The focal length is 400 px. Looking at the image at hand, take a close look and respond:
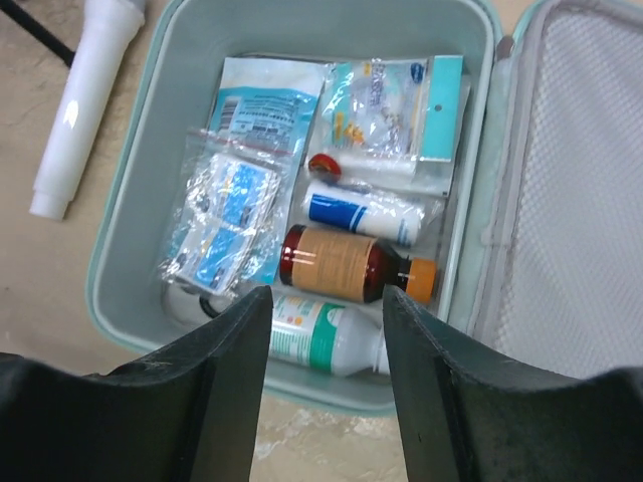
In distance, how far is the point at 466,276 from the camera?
0.204 metres

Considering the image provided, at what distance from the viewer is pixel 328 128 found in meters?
0.290

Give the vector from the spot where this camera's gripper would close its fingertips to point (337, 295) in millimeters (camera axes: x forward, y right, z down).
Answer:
(111, 6, 14)

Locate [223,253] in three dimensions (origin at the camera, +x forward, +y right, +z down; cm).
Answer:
(29.1, -7.8, 0.5)

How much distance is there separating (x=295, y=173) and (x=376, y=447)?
0.205m

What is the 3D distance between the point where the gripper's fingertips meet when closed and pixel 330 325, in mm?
102

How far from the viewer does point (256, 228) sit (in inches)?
11.44

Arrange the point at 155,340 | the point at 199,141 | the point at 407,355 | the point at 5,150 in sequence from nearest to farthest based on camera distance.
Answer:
1. the point at 407,355
2. the point at 155,340
3. the point at 199,141
4. the point at 5,150

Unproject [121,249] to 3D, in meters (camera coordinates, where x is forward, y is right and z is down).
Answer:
(0.262, -0.139, 0.002)

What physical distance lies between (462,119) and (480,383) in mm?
238

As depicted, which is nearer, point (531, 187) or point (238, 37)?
point (531, 187)

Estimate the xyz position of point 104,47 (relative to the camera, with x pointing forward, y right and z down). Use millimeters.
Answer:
(345, -199, -177)

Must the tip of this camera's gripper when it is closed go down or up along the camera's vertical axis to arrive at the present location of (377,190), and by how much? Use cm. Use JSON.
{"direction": "up", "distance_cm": 5.7}

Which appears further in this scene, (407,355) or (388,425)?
(388,425)

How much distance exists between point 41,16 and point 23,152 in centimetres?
15.0

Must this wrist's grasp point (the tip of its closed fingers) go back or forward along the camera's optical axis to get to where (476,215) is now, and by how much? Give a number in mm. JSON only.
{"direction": "forward", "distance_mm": 58}

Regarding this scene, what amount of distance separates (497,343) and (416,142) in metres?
0.144

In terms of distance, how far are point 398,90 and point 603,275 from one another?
0.172 m

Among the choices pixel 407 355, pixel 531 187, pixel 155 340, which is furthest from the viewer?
pixel 155 340

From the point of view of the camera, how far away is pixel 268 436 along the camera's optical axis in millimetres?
293

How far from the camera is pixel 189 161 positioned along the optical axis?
11.91 inches

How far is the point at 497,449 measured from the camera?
55mm

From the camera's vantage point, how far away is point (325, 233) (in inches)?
10.39

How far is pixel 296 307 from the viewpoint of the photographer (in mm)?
256

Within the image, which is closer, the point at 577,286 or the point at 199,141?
the point at 577,286

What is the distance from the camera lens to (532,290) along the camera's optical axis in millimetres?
195

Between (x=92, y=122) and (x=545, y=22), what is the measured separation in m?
0.358
